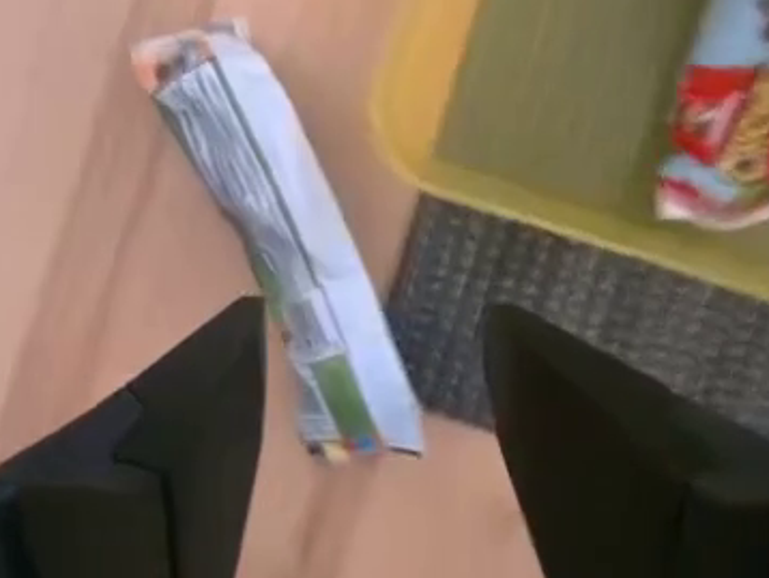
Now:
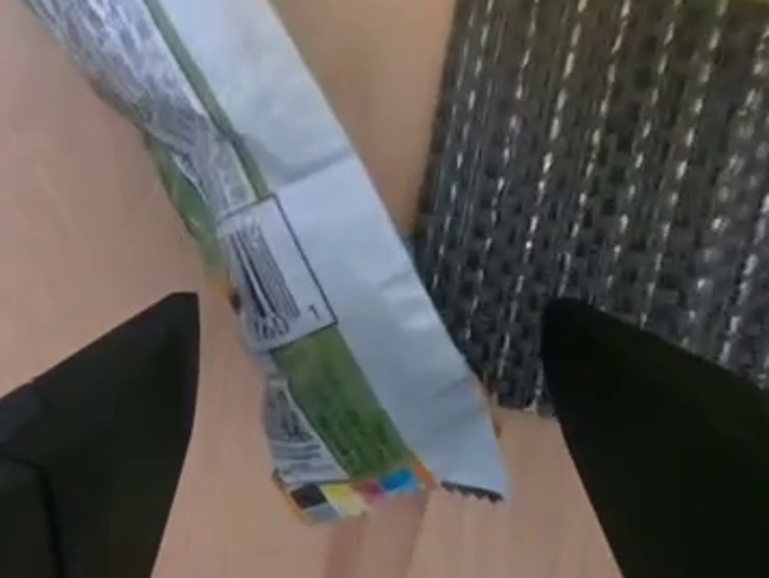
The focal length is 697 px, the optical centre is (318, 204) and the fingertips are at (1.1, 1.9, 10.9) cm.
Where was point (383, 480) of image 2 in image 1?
[358, 442]
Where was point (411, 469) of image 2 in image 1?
[372, 438]
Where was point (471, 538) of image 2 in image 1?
[403, 479]
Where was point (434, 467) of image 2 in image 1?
[386, 437]
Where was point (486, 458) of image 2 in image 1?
[415, 433]
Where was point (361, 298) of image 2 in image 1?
[360, 341]
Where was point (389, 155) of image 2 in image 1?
[379, 272]
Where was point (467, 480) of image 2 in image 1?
[403, 445]
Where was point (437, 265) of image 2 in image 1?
[399, 329]
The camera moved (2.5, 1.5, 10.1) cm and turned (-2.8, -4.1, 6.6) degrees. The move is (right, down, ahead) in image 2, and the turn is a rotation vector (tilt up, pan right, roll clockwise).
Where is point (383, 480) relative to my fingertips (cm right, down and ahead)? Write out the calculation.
Match in image 1: (358, 442)
Lens distortion: small
Corrected for the turn = (358, 442) rotated by (2.8, 4.1, -6.6) degrees = (432, 397)
Disparity in y = 397 − 480 = -83 px
Pixels from centre = 397 − 204 = 193 px
Depth = (focal length × move down − pixels from centre × move ahead) / disparity = (697 × 1.5 − 193 × 10.1) / (-83) = (1045.5 − 1949.3) / (-83) = -903.8 / (-83) = 10.9 cm
Right of the camera = (x − centre x) × depth / focal length = (383 − 318) × 10.9 / 697 = 1.0 cm
Down from the camera = (y − centre y) × depth / focal length = (480 − 204) × 10.9 / 697 = 4.3 cm
Offset = (right, down, depth) − fingertips = (1.0, 4.3, 10.9) − (1.1, 1.9, 10.9) = (-0.1, 2.4, 0.0) cm
Between the fingers? no
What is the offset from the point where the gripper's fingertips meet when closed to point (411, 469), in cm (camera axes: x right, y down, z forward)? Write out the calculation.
Match in image 1: (372, 438)
Lens distortion: small
Corrected for the turn = (372, 438) rotated by (2.8, 4.1, -6.6) degrees = (446, 392)
Disparity in y = 392 − 469 = -77 px
Pixels from centre = 392 − 204 = 188 px
Depth = (focal length × move down − pixels from centre × move ahead) / disparity = (697 × 1.5 − 188 × 10.1) / (-77) = (1045.5 − 1898.8) / (-77) = -853.3 / (-77) = 11.1 cm
Right of the camera = (x − centre x) × depth / focal length = (411 − 318) × 11.1 / 697 = 1.5 cm
Down from the camera = (y − centre y) × depth / focal length = (469 − 204) × 11.1 / 697 = 4.2 cm
Offset = (right, down, depth) − fingertips = (1.5, 4.2, 11.1) − (1.1, 1.9, 10.9) = (0.4, 2.3, 0.2) cm
Between the fingers? no
